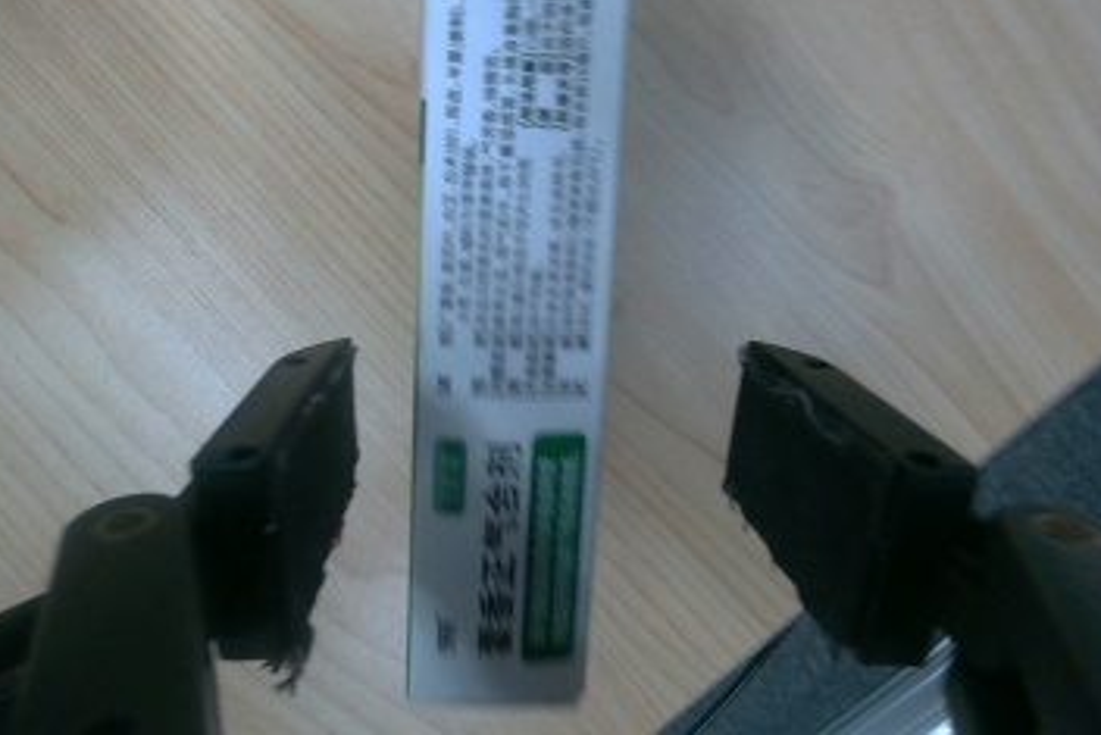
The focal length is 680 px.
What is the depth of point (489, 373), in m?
0.097
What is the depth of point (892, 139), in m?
0.183
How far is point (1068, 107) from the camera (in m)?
0.184
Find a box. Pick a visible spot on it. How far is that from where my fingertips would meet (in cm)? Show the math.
Where the fingertips would meet: pixel (531, 398), depth ≈ 11.2 cm
Box: pixel (517, 345), depth ≈ 9.6 cm
Ahead = object depth - fingertip depth = 9.6 - 11.2 = -1.6 cm
Right of the fingertips ≈ -0.3 cm
Down from the fingertips ≈ -0.8 cm
Total distance = √(ahead² + right² + down²) = √((-1.6)² + (-0.3)² + (-0.8)²) = 1.8 cm
